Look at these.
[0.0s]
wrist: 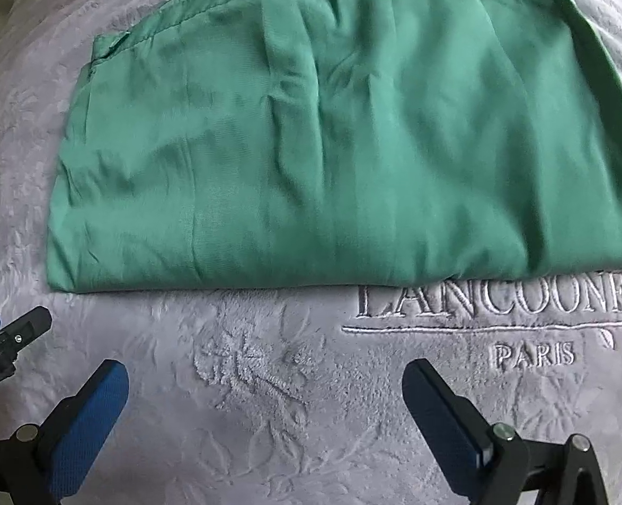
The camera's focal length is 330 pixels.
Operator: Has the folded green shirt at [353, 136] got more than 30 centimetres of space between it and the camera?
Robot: No
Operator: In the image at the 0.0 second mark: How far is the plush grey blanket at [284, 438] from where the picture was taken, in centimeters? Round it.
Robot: About 17 centimetres
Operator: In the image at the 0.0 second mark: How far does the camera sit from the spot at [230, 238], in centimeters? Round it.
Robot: About 18 centimetres
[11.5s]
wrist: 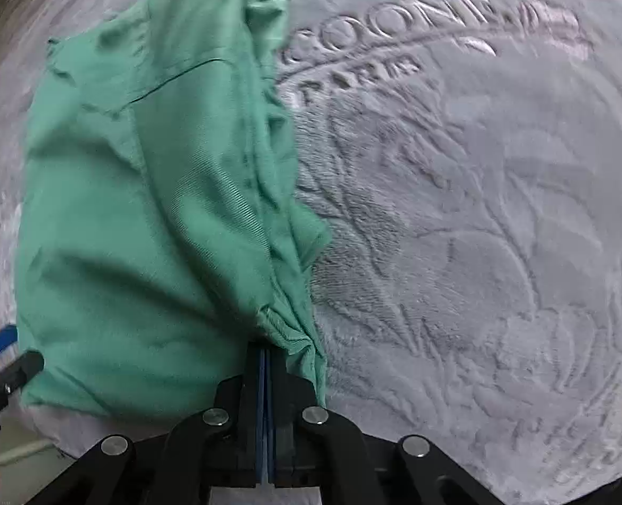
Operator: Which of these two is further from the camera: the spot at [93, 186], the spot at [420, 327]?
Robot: The spot at [93, 186]
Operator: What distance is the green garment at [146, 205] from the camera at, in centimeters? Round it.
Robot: About 13 centimetres
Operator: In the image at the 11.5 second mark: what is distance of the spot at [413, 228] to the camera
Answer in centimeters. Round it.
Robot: About 12 centimetres
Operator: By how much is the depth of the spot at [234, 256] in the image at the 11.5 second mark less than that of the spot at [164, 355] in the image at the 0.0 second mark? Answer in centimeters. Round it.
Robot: 9 centimetres
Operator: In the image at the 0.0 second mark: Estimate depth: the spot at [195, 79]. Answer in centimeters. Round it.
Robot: About 20 centimetres
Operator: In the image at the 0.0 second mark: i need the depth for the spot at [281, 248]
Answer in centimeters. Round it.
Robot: About 17 centimetres
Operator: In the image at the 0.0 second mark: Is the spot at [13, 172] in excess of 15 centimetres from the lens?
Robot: Yes
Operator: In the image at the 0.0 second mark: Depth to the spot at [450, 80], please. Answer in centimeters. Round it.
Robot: About 16 centimetres
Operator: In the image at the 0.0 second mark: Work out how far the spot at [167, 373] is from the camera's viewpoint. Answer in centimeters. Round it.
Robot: About 19 centimetres
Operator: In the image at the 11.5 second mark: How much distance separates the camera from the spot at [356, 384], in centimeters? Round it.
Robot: About 12 centimetres
